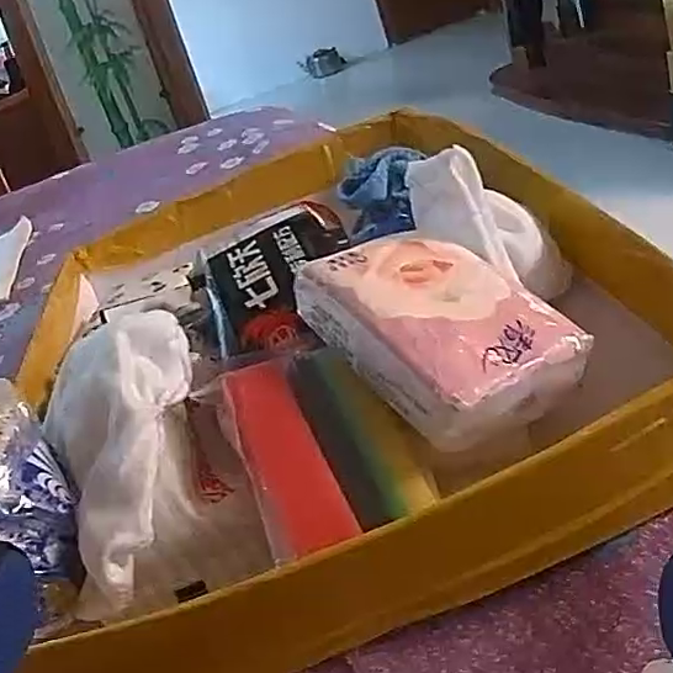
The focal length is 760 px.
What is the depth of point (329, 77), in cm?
459.0
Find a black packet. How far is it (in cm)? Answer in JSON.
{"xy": [268, 265], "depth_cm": 28.9}
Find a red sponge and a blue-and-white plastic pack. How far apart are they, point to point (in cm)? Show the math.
Red sponge: pixel (286, 462), depth ≈ 20.7 cm
Blue-and-white plastic pack: pixel (15, 475), depth ≈ 21.5 cm
Difference across the image ≈ 8.6 cm
Depth difference = 21.5 − 20.7 = 0.8 cm
Straight-line distance = √(difference across the image² + depth difference²) = √(8.6² + 0.8²) = 8.6 cm
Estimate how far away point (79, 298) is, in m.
0.42
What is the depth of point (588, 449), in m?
0.17
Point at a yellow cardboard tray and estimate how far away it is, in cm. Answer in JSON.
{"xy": [397, 586], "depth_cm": 17.5}
